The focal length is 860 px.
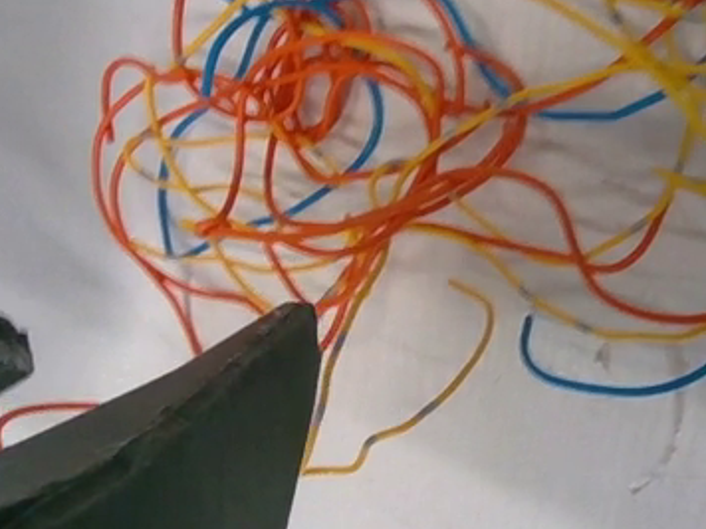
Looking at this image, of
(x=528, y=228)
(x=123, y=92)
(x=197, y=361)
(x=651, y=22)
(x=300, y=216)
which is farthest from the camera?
(x=123, y=92)

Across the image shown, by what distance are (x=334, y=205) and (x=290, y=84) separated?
1.17 inches

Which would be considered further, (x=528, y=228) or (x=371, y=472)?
(x=371, y=472)

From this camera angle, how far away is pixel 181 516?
0.097m

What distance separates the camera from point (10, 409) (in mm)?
295

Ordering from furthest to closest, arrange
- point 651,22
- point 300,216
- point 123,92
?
point 123,92 > point 300,216 > point 651,22

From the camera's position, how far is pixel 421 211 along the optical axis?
0.628ft

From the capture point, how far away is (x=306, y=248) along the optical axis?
0.212m

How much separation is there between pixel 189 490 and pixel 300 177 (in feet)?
0.394

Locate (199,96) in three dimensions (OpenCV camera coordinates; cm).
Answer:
(-3.8, -4.3, 22.2)

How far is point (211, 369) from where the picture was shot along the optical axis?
114 mm

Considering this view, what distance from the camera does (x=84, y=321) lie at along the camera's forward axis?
0.869ft

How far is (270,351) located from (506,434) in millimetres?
83

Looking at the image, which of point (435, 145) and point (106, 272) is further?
point (106, 272)

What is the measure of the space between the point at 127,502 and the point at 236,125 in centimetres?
14.1

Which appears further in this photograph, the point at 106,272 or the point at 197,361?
the point at 106,272

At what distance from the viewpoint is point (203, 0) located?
0.216m

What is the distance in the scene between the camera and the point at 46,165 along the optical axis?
261 millimetres

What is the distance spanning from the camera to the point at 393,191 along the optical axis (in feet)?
0.641

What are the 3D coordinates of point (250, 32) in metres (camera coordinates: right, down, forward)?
(-0.024, -0.056, 0.208)

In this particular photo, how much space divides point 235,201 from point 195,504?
0.428 ft

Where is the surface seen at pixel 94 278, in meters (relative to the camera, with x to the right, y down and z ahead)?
(-0.072, 0.003, 0.259)

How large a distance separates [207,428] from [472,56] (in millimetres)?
105
